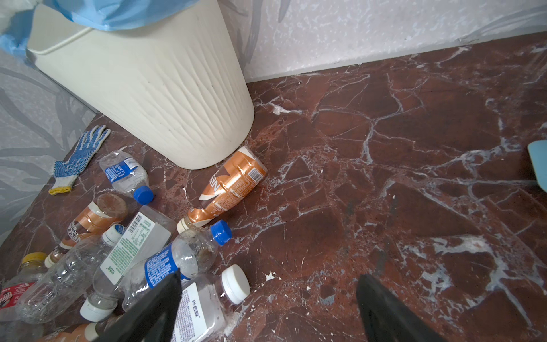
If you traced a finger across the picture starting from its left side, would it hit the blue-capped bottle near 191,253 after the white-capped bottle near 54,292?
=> Yes
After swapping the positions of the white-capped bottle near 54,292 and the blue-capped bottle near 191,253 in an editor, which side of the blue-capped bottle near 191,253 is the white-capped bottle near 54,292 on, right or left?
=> Right
